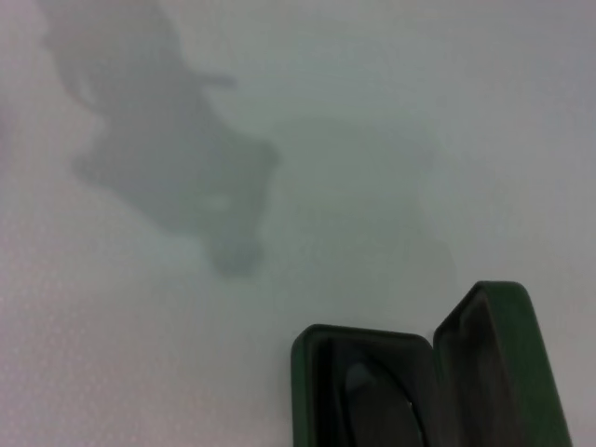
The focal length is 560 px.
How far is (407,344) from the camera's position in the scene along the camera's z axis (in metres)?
0.22

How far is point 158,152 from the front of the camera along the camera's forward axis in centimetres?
21.9

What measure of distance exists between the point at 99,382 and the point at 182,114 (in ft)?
0.37

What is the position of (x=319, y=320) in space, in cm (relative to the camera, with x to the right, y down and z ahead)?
(0.6, 3.6, 21.4)

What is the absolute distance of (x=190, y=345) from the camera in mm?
189

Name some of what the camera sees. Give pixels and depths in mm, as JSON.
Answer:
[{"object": "lens", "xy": [370, 402], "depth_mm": 201}, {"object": "case", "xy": [318, 372], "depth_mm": 197}]

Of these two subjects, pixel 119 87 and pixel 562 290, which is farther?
pixel 562 290

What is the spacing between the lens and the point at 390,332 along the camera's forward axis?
0.22 meters

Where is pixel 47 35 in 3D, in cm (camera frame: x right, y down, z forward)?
(-10.1, -7.4, 22.3)

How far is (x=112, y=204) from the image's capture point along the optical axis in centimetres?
20.1

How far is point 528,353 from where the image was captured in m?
0.17

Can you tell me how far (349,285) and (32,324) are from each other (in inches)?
4.53

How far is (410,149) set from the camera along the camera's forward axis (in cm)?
28.4

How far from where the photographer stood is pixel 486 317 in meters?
0.17

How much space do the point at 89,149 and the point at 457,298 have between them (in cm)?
16.3

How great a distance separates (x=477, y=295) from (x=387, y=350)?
49 mm

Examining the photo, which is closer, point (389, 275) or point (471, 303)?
point (471, 303)
